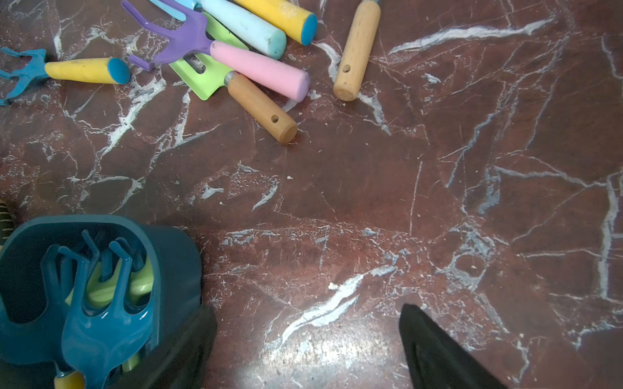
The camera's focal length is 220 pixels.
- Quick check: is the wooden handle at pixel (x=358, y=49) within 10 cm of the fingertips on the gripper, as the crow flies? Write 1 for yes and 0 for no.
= 0
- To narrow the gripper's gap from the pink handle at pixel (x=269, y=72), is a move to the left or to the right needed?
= left
